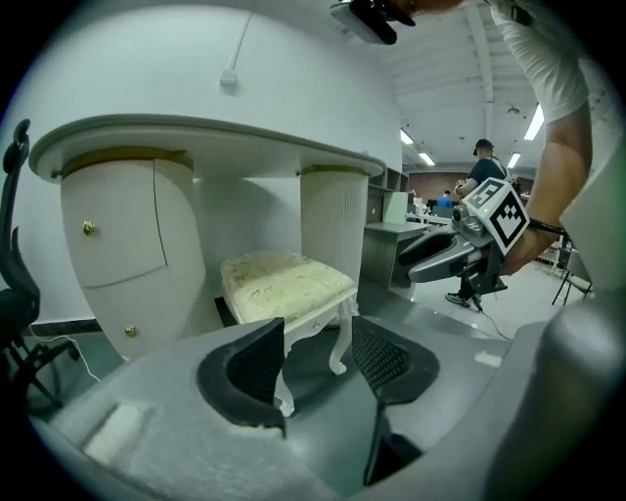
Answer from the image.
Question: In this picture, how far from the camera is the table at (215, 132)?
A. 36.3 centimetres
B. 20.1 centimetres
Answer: B

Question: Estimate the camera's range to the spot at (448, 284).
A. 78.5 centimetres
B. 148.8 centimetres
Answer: B

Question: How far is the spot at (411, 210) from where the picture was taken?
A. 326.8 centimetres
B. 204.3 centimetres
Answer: A

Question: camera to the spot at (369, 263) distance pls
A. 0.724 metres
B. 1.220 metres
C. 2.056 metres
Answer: B

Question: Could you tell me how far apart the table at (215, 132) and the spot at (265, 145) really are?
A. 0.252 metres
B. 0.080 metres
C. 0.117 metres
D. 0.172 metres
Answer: C

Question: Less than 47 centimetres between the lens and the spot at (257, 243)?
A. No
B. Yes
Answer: A

